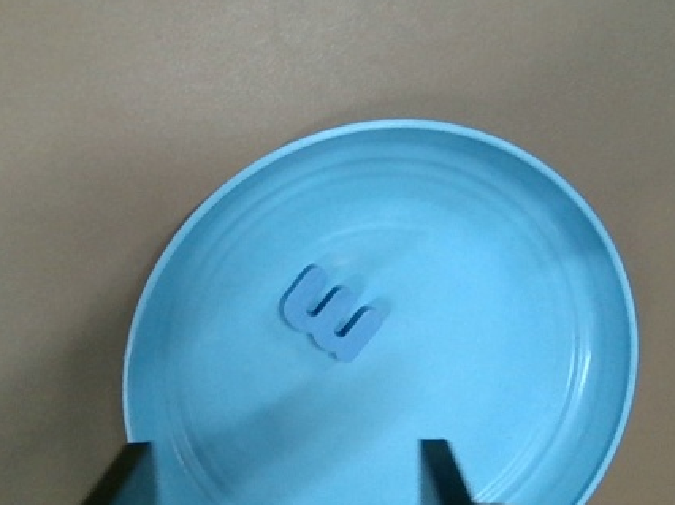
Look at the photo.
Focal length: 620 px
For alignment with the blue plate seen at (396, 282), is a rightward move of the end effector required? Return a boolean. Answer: true
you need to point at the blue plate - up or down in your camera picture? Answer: up
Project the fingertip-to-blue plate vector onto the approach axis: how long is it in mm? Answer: 82 mm
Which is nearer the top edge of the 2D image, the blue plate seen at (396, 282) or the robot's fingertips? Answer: the blue plate seen at (396, 282)
